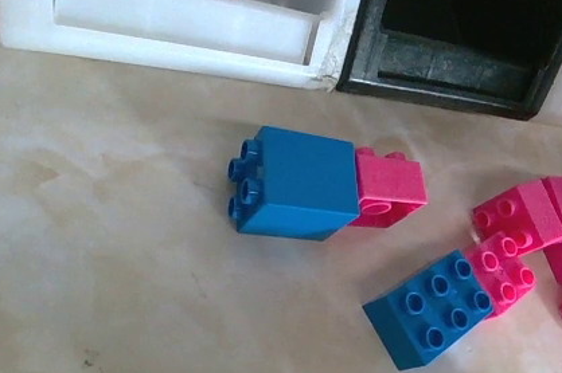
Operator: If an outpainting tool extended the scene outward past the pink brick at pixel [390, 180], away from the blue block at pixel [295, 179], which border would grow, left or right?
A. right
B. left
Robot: A. right
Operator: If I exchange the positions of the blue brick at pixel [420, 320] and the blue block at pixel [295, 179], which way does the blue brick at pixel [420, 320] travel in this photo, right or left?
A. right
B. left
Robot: B. left
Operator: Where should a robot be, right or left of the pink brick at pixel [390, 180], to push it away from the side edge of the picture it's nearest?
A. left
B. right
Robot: B. right
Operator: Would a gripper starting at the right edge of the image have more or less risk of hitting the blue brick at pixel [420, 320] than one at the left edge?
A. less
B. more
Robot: B. more
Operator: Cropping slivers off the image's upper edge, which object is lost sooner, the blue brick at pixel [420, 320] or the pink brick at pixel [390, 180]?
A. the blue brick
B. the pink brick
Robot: B. the pink brick
